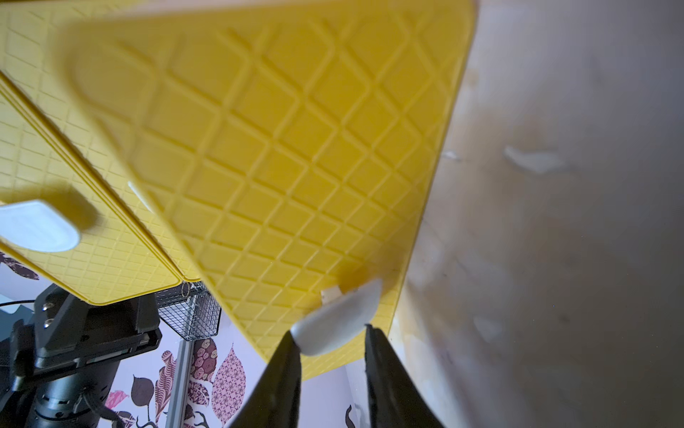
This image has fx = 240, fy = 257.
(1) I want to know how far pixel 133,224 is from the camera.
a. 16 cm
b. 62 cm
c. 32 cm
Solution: a. 16 cm
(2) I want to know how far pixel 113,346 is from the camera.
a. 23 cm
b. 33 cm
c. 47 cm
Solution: a. 23 cm
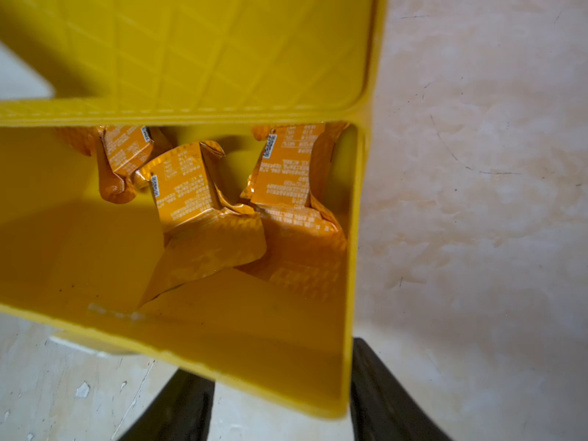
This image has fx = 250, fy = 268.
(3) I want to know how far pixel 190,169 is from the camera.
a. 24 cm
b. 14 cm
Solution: b. 14 cm
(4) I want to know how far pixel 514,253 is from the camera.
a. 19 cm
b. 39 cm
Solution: a. 19 cm
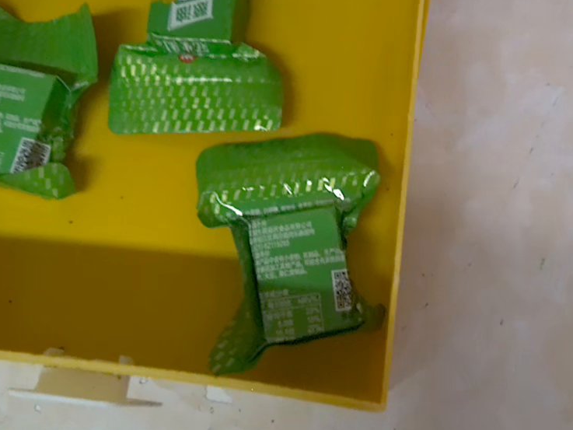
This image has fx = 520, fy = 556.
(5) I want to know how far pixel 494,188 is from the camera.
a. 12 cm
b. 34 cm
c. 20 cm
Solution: c. 20 cm
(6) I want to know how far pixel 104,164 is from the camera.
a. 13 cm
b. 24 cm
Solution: b. 24 cm
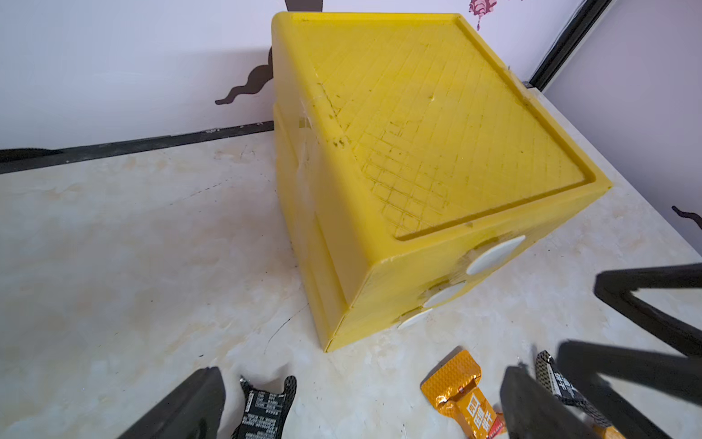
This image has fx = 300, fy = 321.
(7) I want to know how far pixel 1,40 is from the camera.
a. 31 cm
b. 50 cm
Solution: a. 31 cm
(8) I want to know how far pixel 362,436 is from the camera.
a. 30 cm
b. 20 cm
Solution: a. 30 cm
